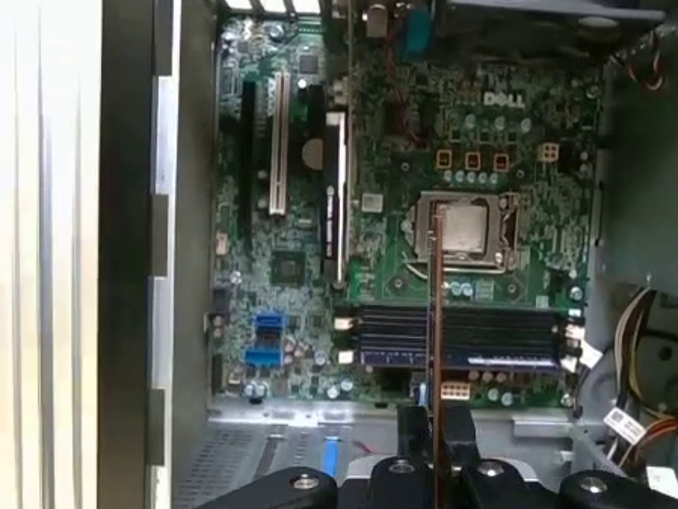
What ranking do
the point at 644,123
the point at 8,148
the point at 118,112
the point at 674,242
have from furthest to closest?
the point at 8,148
the point at 644,123
the point at 674,242
the point at 118,112

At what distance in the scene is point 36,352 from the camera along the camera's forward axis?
1.358 ft

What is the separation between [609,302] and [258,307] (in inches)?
9.30

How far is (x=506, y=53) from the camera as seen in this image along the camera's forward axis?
0.309 meters

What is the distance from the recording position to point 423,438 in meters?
0.152

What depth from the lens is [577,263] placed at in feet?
1.257

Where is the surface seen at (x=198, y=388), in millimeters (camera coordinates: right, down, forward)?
(-86, 83, 374)

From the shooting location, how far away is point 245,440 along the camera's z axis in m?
0.374

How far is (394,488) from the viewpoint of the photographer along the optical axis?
0.370 feet

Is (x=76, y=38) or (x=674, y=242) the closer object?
(x=674, y=242)

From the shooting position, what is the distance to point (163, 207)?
23.7 centimetres

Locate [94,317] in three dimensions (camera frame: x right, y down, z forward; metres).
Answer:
(-0.162, 0.042, 0.408)

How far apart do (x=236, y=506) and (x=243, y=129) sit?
30.3cm

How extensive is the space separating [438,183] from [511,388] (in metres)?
0.145

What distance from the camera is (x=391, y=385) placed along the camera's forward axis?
1.270 ft

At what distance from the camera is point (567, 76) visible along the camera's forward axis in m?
0.374

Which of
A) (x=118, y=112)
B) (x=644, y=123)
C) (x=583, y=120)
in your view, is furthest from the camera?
(x=583, y=120)

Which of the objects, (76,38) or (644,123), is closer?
(644,123)

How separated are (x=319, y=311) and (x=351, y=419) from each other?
0.263 ft

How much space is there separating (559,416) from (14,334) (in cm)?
37.5

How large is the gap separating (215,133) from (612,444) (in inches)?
12.90

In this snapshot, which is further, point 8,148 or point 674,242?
point 8,148

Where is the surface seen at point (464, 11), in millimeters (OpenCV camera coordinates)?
(52, -101, 246)
